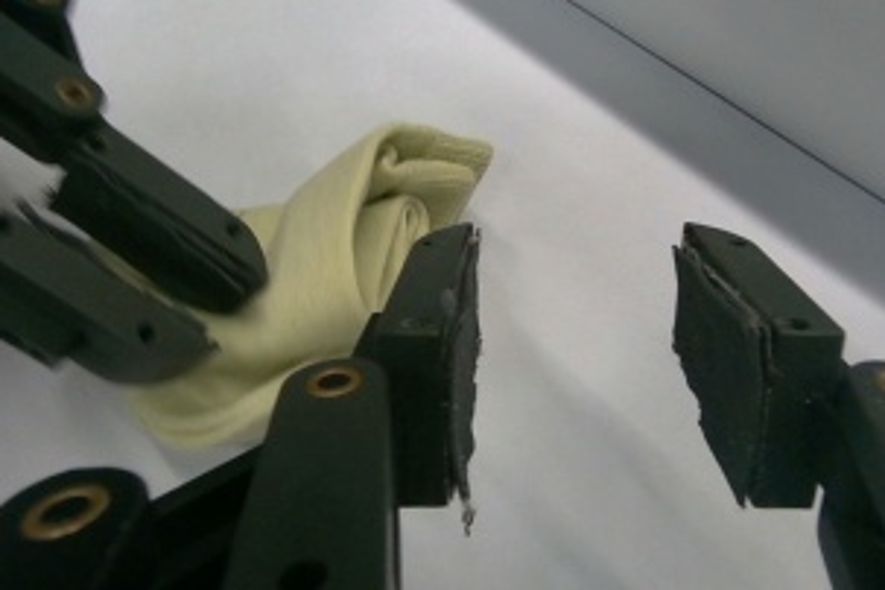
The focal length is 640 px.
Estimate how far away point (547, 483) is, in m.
0.14
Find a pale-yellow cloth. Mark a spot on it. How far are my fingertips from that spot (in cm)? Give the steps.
Where the fingertips would meet: at (574, 276), depth: about 11.2 cm
Pale-yellow cloth: at (389, 191), depth: about 12.8 cm
Ahead = object depth - fingertip depth = 12.8 - 11.2 = 1.6 cm
Right of the fingertips: about -3.6 cm
Down from the fingertips: about -1.6 cm
Total distance = sqrt(ahead^2 + right^2 + down^2) = sqrt(1.6^2 + (-3.6)^2 + (-1.6)^2) = 4.3 cm
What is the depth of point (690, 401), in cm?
14.5
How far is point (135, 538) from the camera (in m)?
0.05
